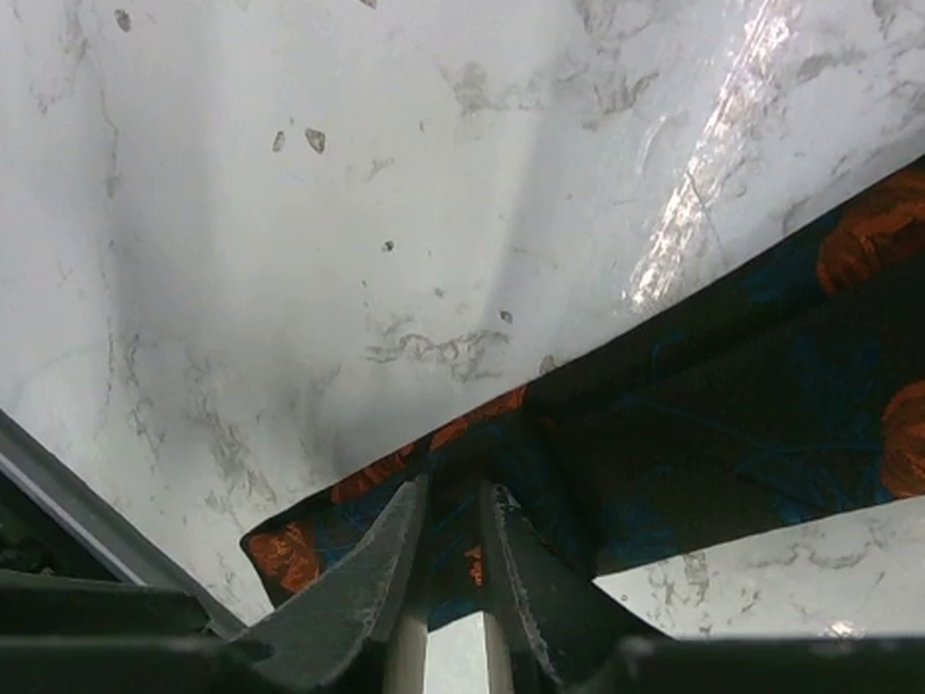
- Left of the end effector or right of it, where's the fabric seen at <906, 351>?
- Right
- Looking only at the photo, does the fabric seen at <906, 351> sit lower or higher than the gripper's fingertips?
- Higher
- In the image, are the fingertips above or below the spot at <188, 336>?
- Below
